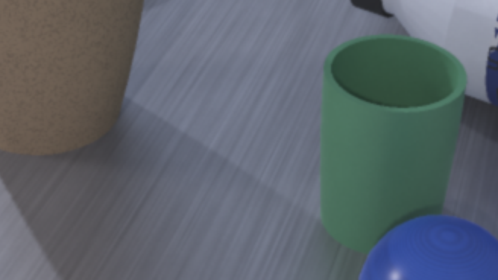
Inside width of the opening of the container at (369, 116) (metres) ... 0.037
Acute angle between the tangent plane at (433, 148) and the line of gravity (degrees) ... 1
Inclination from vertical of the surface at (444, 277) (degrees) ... 56
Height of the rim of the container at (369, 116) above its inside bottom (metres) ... 0.050
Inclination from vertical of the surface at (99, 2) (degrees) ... 7
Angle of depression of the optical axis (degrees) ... 36
